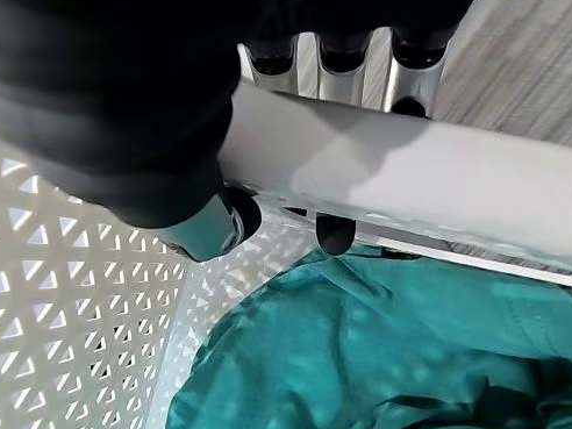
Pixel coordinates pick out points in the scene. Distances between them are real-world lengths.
Kindly provide the distance between the spot at column 263, row 329 and the spot at column 392, row 135. Roughly is fine.
Answer:
123 millimetres
nearer the camera? the spot at column 545, row 413 or the spot at column 392, row 135
Answer:
The spot at column 392, row 135
Which object lies further away from the lens, the spot at column 523, row 305 or the spot at column 263, row 329?
Answer:
The spot at column 263, row 329
What's the depth of the spot at column 343, row 327 in this frame? Roughly is fine.
Answer:
168 millimetres
what depth is the spot at column 312, row 120 at
Roughly is fine.
Answer:
92 millimetres
Depth estimate for the spot at column 243, row 148, please. Roughly is fine.
Answer:
95 millimetres
Please compute the straight-line distance between the spot at column 523, row 305 and the spot at column 343, row 327. Roughly is fine.
Answer:
74 millimetres
